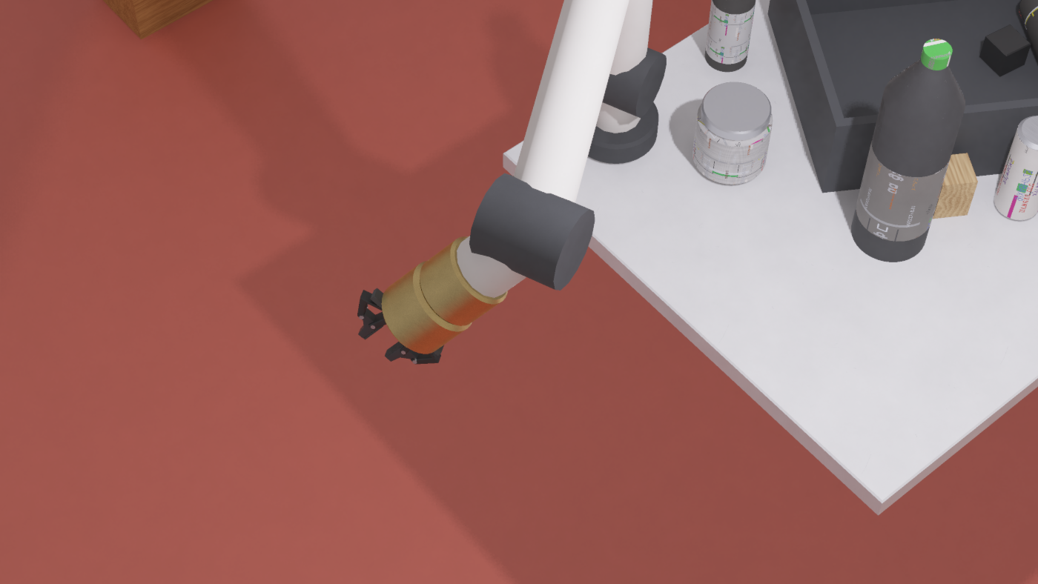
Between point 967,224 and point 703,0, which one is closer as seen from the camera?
point 967,224

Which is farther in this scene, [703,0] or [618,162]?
[703,0]

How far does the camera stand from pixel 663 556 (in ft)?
9.513

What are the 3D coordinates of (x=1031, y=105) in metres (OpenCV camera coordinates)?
(0.592, -0.215, 2.164)

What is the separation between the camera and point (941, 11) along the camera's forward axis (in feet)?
7.922

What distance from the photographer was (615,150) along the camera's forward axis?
2.240 m

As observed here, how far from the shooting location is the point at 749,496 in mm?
2963

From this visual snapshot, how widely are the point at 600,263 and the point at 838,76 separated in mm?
950

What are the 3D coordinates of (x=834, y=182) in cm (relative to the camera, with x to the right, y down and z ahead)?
(37.5, -13.0, 222.7)

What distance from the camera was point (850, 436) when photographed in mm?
2038

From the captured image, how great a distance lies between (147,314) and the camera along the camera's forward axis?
10.379ft

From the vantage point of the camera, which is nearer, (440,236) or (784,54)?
(784,54)

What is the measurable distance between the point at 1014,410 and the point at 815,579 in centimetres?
46.9

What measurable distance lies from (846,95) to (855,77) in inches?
1.31

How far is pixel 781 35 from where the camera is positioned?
235.2 cm

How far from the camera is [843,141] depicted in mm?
2167

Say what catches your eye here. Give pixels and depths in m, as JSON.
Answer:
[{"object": "jar", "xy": [732, 133], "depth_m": 2.171}, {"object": "cube", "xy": [1005, 50], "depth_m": 2.320}]

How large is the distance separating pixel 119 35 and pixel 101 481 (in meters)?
0.976
